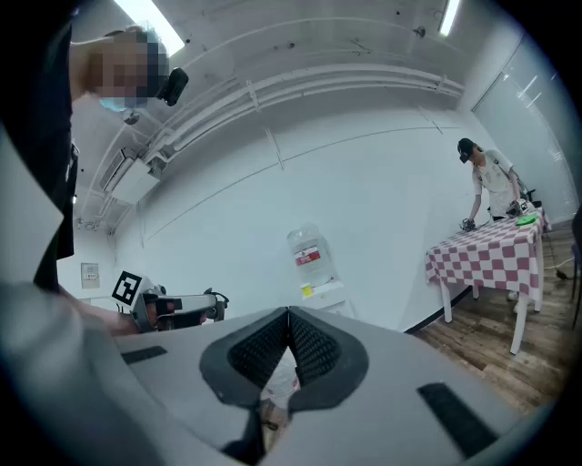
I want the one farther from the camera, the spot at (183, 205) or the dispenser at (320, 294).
spot at (183, 205)
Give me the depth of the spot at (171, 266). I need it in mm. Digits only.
1506
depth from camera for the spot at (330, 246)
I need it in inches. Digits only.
46.9
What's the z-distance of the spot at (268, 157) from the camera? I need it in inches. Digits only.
56.7
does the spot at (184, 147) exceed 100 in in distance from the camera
No
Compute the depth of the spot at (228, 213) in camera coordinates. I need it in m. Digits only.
1.429
